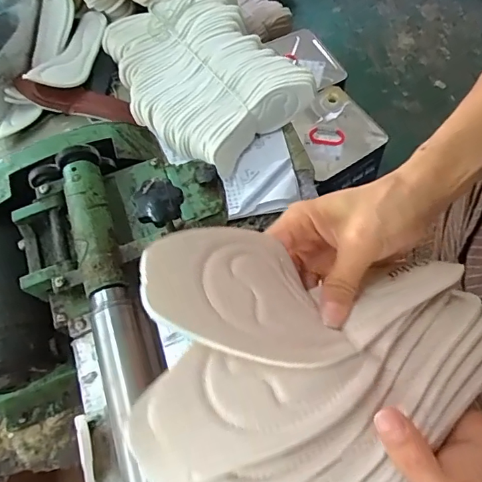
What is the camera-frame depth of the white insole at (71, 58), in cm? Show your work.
Opposite edges: (103, 14), (34, 82)
Real size parallel to the image plane ≈ 17.3 cm
Size in the image = √((103 - 34)² + (82 - 14)²) = 97 px
Focal length ≈ 470 px
Depth = focal length · real size / size in the image = 470 · 17.3 / 97 = 83.8 cm
